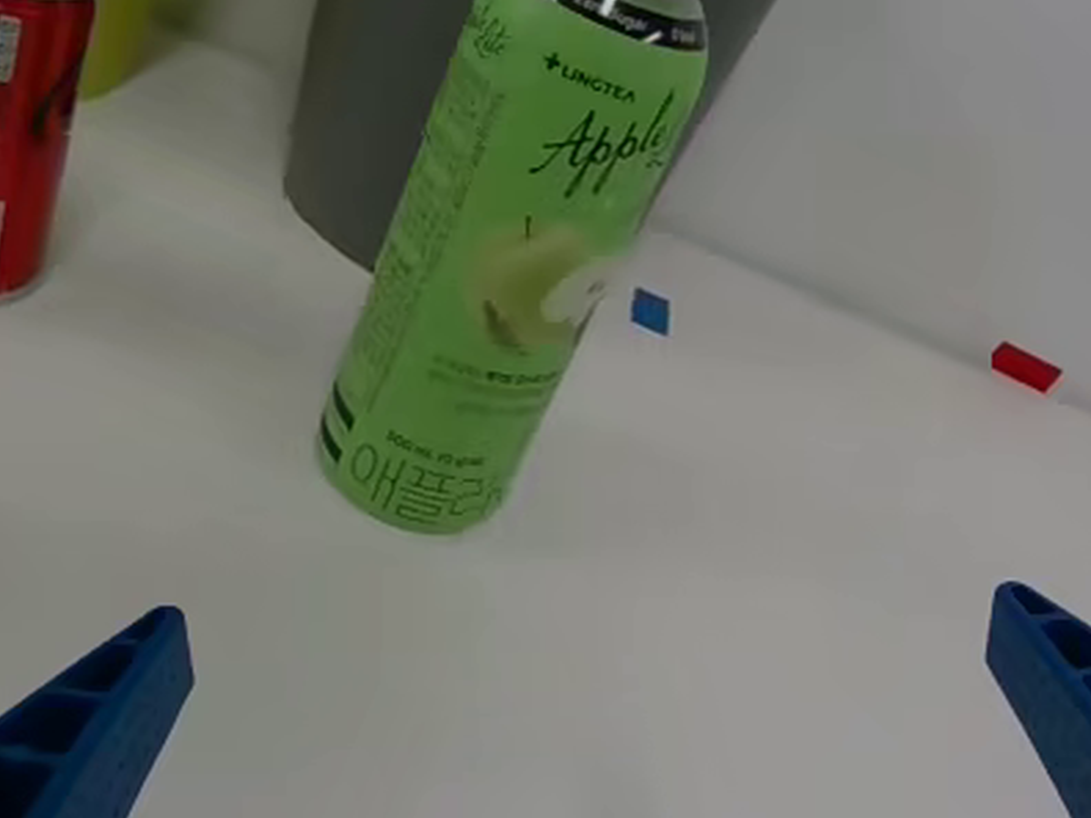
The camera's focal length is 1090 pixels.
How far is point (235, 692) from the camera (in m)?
0.253
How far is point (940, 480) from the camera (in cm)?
49.3
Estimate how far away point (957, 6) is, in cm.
54.3
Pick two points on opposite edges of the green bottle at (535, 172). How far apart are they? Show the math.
Actual size: about 6.1 cm
Endpoints: (426, 129), (644, 215)
Apparent size = sqrt((644 - 426)^2 + (215 - 129)^2) = 234 px
